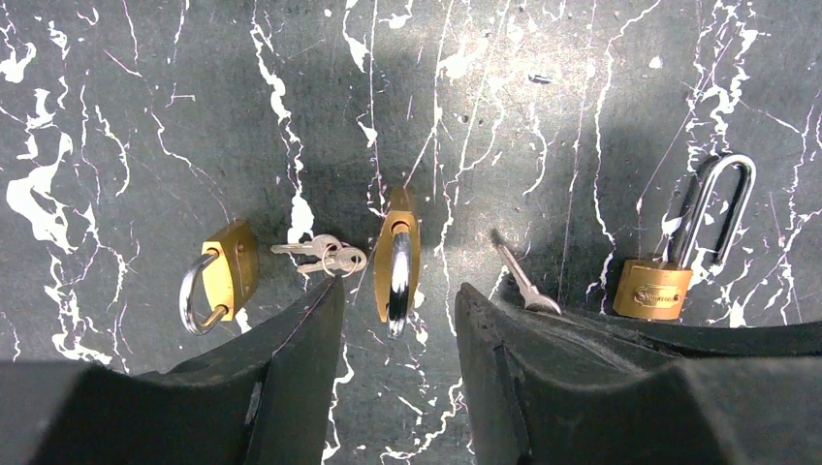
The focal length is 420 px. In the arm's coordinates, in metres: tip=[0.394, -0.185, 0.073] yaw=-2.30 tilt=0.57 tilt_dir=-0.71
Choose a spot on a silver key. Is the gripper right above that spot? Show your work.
Silver key: at (346, 261)
Spot straight below the gripper: (396, 286)
Offset right in the picture ~ -0.026 m
Offset up in the picture ~ -0.010 m (measured parallel to the ground, though from here the point appears above the landing spot)
Picture right, in the arm's axes = (cos(yaw), sin(yaw)) = (cos(-2.30), sin(-2.30)) = (-0.666, -0.746)
Picture up, in the arm's axes = (-sin(yaw), cos(yaw)) = (0.746, -0.666)
Move = offset right * picture right + offset up * picture up = -0.026 * (-0.666, -0.746) + (-0.010) * (0.746, -0.666) = (0.010, 0.026) m
Target = tip + move = (0.394, -0.185) + (0.010, 0.026) = (0.404, -0.159) m
Length of the move = sqrt(0.010**2 + 0.026**2) = 0.028 m
Lined up (within 0.02 m)? 0.028 >= 0.02, so no
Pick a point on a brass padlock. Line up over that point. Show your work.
Brass padlock: at (227, 263)
Spot straight below the gripper: (396, 286)
Offset right in the picture ~ -0.070 m
Offset up in the picture ~ -0.001 m
Picture right, in the arm's axes = (cos(yaw), sin(yaw)) = (cos(-2.30), sin(-2.30)) = (-0.666, -0.746)
Picture up, in the arm's axes = (-sin(yaw), cos(yaw)) = (0.746, -0.666)
Move = offset right * picture right + offset up * picture up = -0.070 * (-0.666, -0.746) + (-0.001) * (0.746, -0.666) = (0.046, 0.053) m
Target = tip + move = (0.394, -0.185) + (0.046, 0.053) = (0.440, -0.132) m
Length of the move = sqrt(0.046**2 + 0.053**2) = 0.070 m
Already lined up (within 0.02 m)? 0.070 >= 0.02, so no
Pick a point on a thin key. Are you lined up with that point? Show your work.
Thin key: at (324, 244)
Spot straight below the gripper: (396, 286)
Offset right in the picture ~ -0.036 m
Offset up in the picture ~ -0.002 m
Picture right, in the arm's axes = (cos(yaw), sin(yaw)) = (cos(-2.30), sin(-2.30)) = (-0.666, -0.746)
Picture up, in the arm's axes = (-sin(yaw), cos(yaw)) = (0.746, -0.666)
Move = offset right * picture right + offset up * picture up = -0.036 * (-0.666, -0.746) + (-0.002) * (0.746, -0.666) = (0.022, 0.028) m
Target = tip + move = (0.394, -0.185) + (0.022, 0.028) = (0.416, -0.157) m
Length of the move = sqrt(0.022**2 + 0.028**2) = 0.036 m
Lined up (within 0.02 m)? 0.036 >= 0.02, so no
